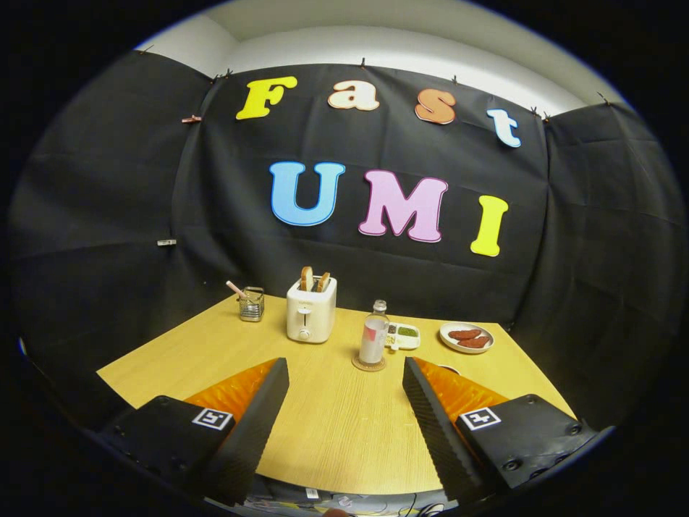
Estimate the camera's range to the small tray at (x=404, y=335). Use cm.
69.3 centimetres
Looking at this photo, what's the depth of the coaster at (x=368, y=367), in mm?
527 millimetres
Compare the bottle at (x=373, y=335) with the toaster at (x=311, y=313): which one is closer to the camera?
The bottle
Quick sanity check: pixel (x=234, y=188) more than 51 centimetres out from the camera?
Yes
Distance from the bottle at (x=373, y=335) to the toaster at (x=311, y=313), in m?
0.181 metres
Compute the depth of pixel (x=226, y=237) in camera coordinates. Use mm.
963 millimetres
